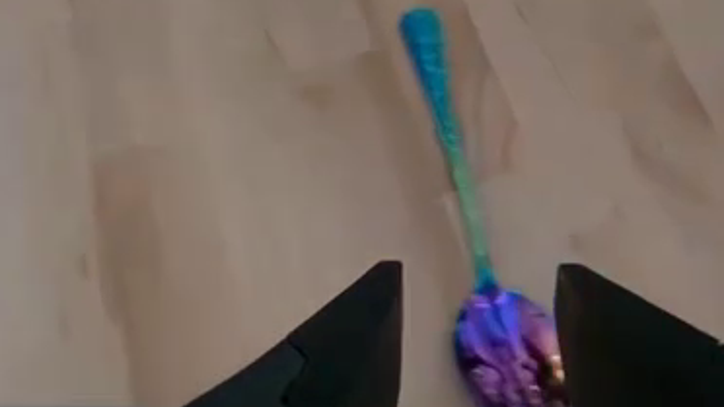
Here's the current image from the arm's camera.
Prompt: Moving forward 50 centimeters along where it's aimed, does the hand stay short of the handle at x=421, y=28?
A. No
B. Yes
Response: A

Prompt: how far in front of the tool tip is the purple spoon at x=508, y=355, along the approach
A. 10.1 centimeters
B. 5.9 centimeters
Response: A

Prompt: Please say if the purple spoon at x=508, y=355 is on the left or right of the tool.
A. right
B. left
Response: A

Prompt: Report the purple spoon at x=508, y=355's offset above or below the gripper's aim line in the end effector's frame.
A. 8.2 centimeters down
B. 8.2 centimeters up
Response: A

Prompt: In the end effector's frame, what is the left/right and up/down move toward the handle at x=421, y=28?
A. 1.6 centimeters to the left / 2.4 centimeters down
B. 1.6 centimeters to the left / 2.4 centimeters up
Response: B

